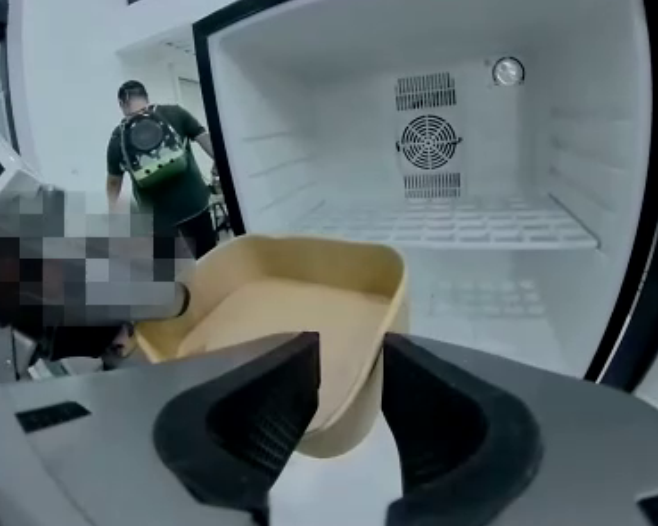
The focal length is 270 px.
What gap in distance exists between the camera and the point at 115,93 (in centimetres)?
201.0

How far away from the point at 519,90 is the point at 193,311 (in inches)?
17.48

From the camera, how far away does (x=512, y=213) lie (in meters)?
0.29

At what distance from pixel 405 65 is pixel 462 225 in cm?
24.4

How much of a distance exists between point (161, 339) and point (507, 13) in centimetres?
40.6

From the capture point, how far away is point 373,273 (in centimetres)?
16.0

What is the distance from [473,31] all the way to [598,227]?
0.27 m

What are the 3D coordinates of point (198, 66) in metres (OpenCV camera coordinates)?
(-0.139, -0.192, 0.213)

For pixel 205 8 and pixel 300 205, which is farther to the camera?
pixel 205 8

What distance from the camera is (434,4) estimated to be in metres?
0.15

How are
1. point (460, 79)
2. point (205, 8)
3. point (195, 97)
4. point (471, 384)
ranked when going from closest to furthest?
point (471, 384) → point (460, 79) → point (205, 8) → point (195, 97)

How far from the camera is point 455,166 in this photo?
1.152ft

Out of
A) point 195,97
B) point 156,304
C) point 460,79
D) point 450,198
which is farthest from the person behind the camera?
point 195,97

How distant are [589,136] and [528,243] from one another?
0.415 feet

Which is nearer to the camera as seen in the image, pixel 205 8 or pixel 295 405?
pixel 295 405

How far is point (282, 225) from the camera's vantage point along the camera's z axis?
341mm

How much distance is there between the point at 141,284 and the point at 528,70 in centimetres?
46.6

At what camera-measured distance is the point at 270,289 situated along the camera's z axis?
206 mm

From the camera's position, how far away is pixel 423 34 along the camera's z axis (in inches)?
9.36

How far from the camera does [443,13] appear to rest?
173 mm

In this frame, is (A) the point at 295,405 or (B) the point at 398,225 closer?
(A) the point at 295,405

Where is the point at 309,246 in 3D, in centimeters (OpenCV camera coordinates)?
(-1.3, -1.1, 18.4)

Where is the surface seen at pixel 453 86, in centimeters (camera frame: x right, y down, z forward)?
(17.4, -23.9, 29.4)
